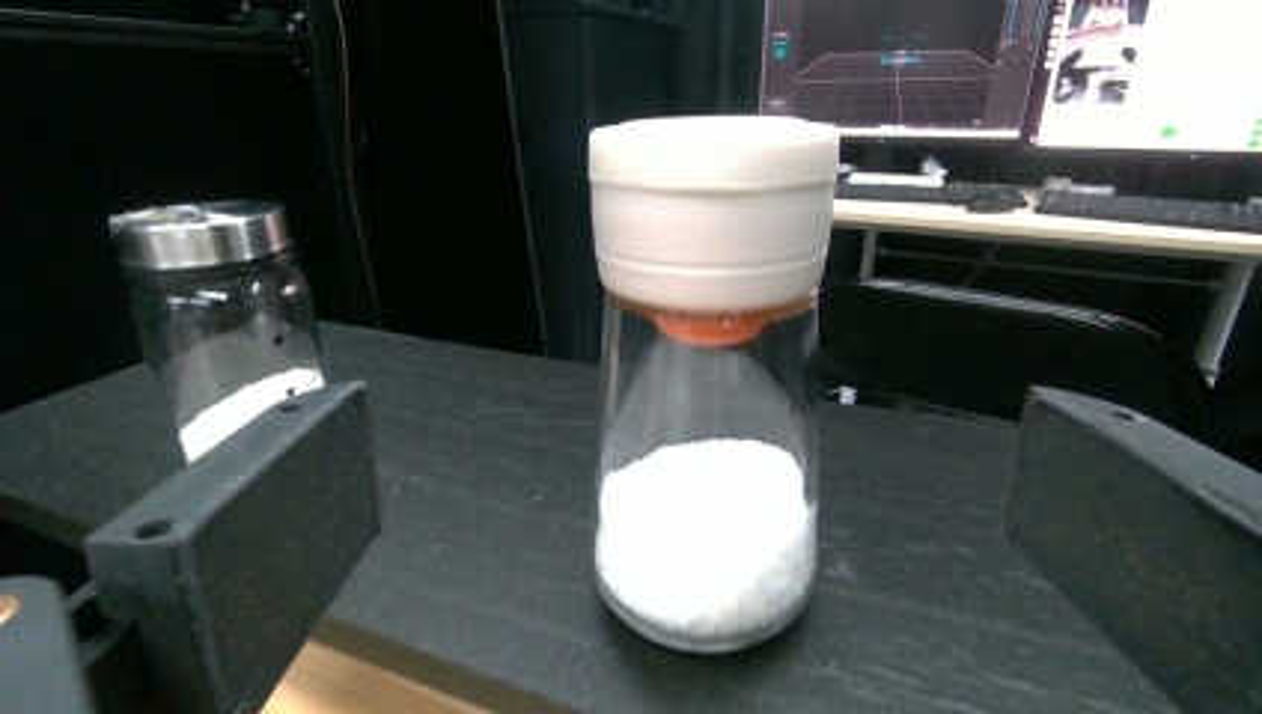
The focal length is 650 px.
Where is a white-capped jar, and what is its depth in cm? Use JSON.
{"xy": [706, 388], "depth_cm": 14.6}
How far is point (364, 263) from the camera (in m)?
1.45
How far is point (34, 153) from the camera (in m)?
0.97
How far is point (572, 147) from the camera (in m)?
1.74
